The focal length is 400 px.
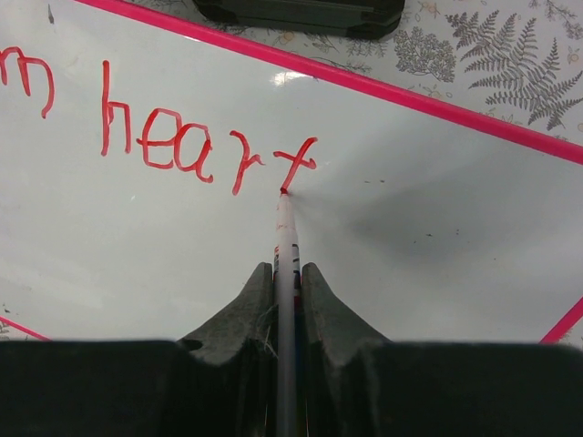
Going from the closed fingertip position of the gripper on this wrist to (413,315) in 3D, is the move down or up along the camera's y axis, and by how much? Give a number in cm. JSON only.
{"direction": "down", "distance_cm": 3.0}

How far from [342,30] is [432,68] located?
0.324 feet

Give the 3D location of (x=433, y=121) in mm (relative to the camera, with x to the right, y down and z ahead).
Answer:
(56, -38, 156)

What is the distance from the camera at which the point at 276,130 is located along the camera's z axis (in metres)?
0.178

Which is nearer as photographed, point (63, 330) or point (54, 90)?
point (54, 90)

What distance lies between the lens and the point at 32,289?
12.42 inches

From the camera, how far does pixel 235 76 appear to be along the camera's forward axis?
0.562 feet

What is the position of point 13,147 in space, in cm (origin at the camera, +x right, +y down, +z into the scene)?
(-16.9, -4.3, 23.6)

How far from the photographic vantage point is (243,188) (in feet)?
0.650

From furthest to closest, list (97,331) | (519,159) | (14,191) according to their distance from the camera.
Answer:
1. (97,331)
2. (14,191)
3. (519,159)

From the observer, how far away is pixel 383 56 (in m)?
0.406

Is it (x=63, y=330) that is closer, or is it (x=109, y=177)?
(x=109, y=177)

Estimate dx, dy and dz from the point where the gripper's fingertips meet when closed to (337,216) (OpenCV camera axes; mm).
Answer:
(23, -21, 40)

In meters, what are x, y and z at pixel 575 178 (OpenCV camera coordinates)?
(0.109, -0.015, 0.150)

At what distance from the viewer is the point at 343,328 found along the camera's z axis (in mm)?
83

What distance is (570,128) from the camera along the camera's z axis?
15.03 inches

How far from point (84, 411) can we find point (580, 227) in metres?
0.184

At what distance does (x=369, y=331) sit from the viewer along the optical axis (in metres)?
0.081

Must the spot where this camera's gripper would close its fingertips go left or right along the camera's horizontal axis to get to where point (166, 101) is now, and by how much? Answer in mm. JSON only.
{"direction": "left", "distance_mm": 58}

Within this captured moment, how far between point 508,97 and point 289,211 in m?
0.322

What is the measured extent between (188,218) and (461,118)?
146mm

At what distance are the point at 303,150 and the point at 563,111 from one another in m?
0.342

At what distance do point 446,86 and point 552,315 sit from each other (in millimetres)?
284

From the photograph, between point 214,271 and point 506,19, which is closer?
point 214,271

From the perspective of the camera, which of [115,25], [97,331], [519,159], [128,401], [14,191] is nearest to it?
[128,401]

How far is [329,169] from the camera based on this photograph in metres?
0.179

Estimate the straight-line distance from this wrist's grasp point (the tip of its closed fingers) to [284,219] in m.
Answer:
0.031
